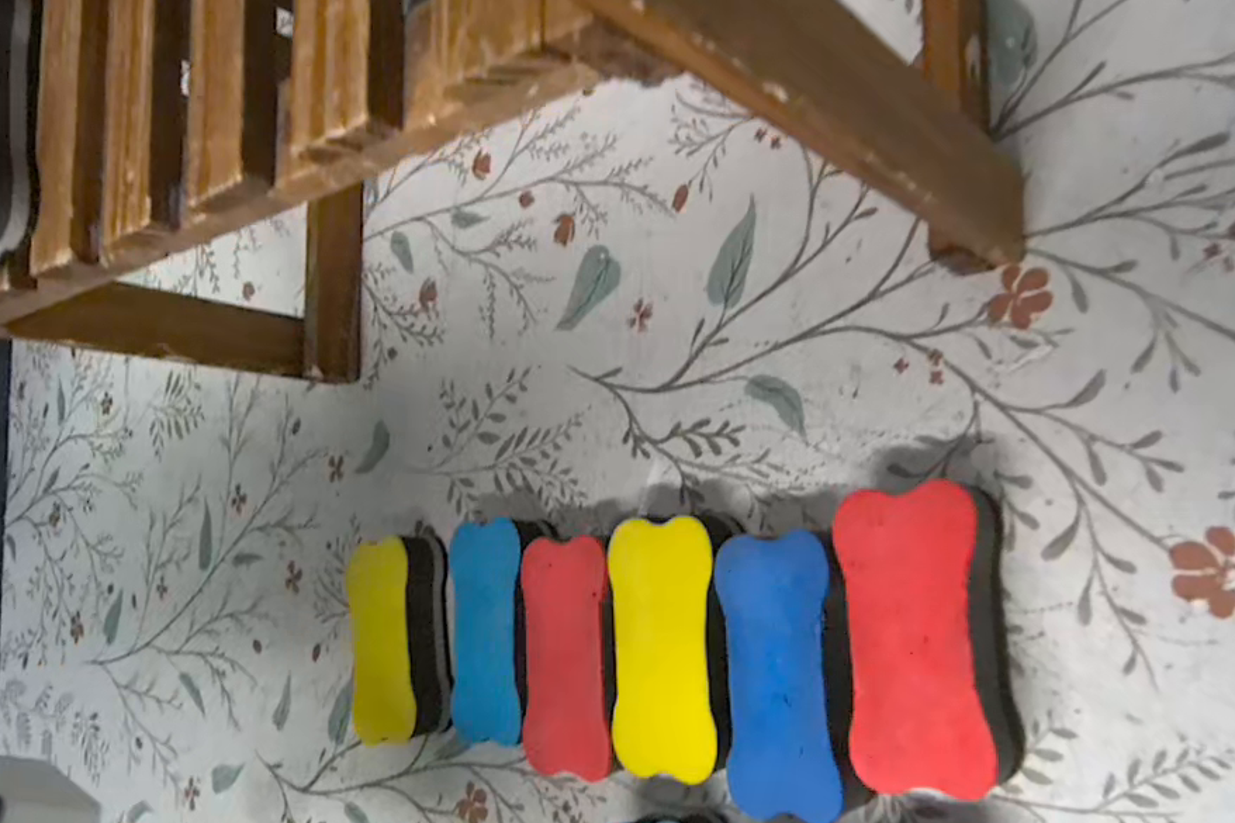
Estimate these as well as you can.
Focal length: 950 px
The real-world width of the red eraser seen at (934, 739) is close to 36 millimeters.
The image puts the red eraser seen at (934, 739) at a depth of 227 millimeters.
